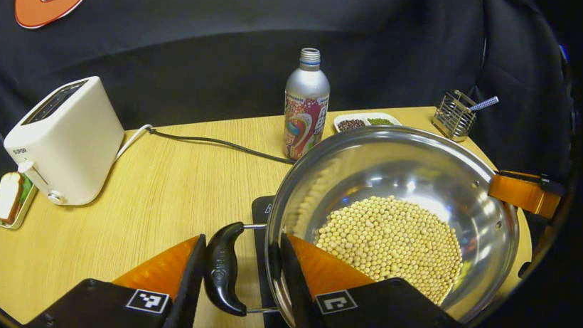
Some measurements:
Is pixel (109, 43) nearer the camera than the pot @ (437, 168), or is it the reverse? pot @ (437, 168)
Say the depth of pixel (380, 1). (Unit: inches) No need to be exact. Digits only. 15
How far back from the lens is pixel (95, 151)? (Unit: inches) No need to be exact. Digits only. 10
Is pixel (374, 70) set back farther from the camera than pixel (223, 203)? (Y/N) Y
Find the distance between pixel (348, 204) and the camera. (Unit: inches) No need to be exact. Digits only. 9
